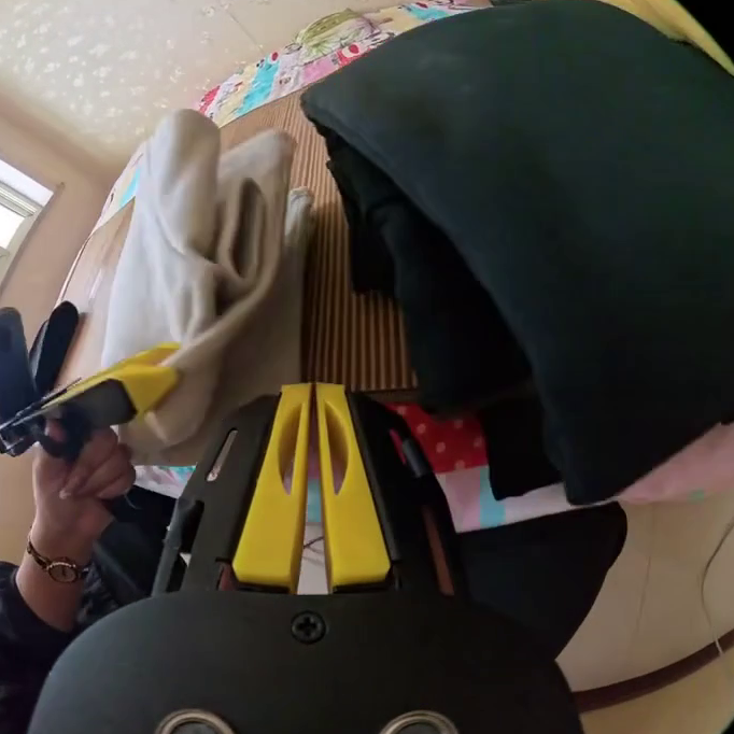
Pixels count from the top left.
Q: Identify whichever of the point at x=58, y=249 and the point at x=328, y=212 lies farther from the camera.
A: point at x=58, y=249
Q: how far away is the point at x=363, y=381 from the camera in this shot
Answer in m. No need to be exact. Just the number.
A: 0.3
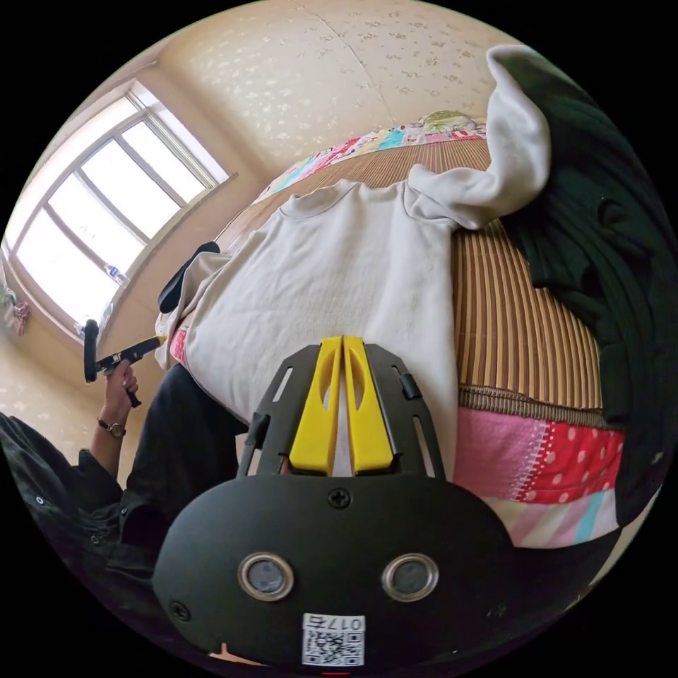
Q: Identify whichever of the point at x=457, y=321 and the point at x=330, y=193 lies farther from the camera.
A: point at x=330, y=193
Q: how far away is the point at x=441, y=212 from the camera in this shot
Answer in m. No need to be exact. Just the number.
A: 0.2
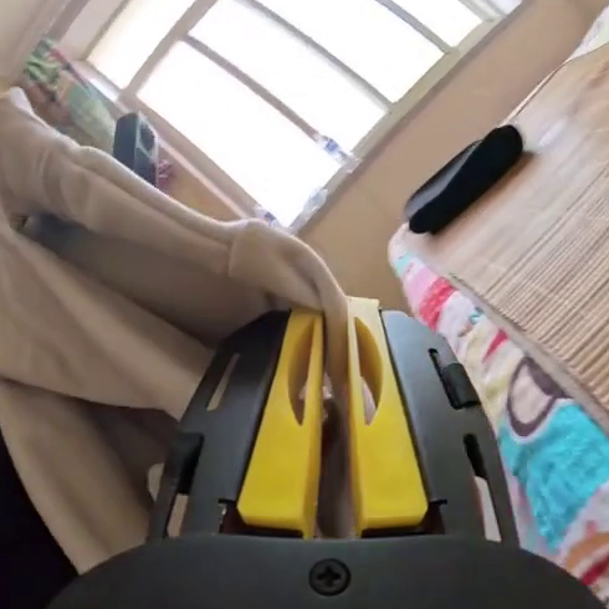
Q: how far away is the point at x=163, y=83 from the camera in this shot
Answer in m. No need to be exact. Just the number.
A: 2.1
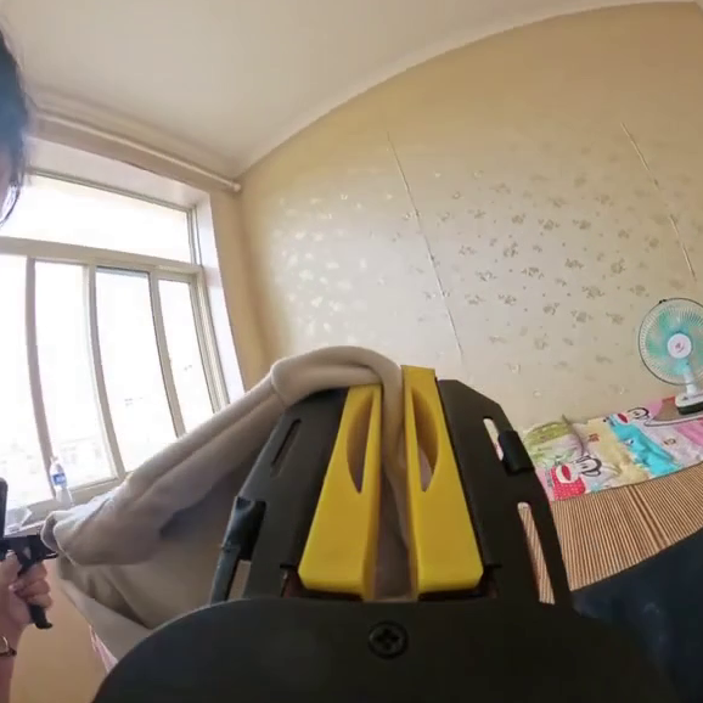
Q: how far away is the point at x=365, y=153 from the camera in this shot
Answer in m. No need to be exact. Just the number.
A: 2.5
